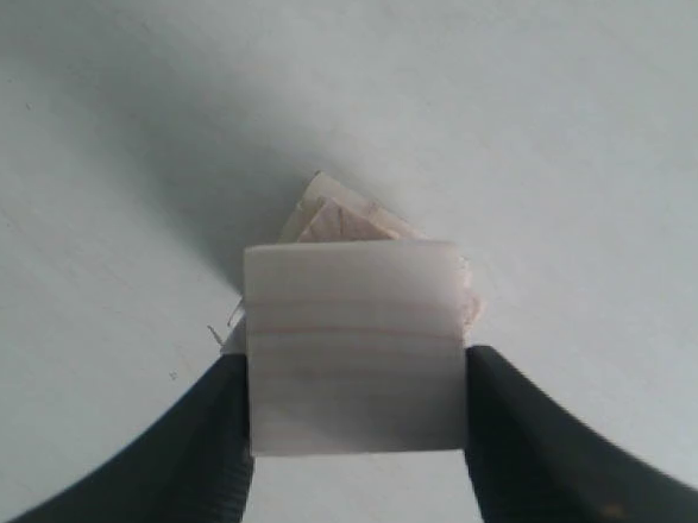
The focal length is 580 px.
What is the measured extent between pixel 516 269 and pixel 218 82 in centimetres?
20.2

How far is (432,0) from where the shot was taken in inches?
13.11

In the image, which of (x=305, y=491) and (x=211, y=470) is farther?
(x=305, y=491)

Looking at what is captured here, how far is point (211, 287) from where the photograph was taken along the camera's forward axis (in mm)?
337

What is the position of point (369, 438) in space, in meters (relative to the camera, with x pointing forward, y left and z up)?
(0.113, -0.004, -0.033)

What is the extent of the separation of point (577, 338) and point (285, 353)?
274 millimetres

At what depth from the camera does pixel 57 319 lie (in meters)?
0.336

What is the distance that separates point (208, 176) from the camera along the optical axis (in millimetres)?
334

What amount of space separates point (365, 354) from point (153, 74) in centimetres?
27.5

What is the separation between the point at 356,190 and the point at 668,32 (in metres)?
0.204

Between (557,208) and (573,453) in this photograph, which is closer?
(573,453)

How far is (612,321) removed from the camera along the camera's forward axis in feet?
1.128

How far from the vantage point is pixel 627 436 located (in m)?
0.347

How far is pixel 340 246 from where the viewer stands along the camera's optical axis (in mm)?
112

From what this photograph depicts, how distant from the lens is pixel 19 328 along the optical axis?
33.5 cm

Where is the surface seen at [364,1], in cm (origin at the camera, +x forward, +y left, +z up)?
(33.2, -0.9, 15.0)

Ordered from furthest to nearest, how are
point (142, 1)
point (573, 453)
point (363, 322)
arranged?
point (142, 1)
point (363, 322)
point (573, 453)

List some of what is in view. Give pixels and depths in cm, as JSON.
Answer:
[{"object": "smallest block", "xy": [354, 336], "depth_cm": 11.3}]
